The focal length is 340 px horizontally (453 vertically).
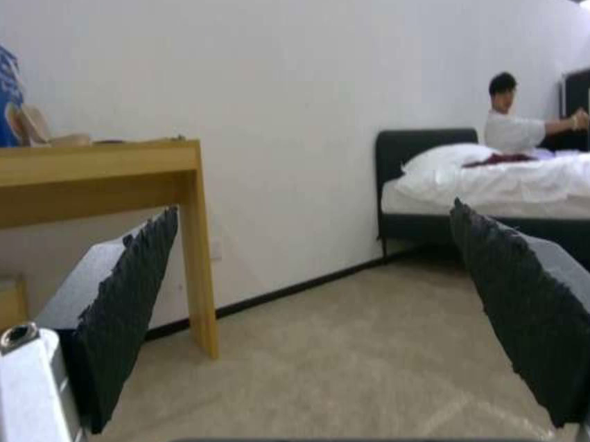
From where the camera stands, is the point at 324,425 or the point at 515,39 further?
the point at 515,39

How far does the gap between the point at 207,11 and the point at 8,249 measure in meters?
1.399

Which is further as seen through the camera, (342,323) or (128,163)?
(342,323)

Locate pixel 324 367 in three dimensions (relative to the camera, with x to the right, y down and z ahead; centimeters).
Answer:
(12.4, 46.6, 142.5)

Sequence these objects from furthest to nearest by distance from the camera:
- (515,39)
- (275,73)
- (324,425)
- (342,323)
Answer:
(515,39) > (275,73) > (342,323) > (324,425)

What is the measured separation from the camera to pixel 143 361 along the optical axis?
1629mm

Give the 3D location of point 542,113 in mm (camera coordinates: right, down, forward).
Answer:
(3151, -1030, 4286)

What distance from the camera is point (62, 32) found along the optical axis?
63.72 inches

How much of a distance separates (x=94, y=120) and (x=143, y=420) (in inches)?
46.02

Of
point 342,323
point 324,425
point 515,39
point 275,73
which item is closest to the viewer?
point 324,425

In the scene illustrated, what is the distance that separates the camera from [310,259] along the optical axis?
95.54 inches

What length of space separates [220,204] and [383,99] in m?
1.541

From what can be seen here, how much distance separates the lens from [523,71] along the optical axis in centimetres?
401.3

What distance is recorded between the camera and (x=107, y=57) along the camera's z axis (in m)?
1.726

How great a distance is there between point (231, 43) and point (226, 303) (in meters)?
1.218

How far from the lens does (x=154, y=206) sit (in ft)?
5.820

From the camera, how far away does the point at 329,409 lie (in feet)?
3.816

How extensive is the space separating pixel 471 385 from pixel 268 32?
189.2cm

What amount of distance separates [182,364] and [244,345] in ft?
0.995

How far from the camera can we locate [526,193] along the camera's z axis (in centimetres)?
191.4

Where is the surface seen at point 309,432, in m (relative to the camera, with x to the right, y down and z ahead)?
(0.047, 0.505, 1.065)

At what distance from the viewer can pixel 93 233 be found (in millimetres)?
1713
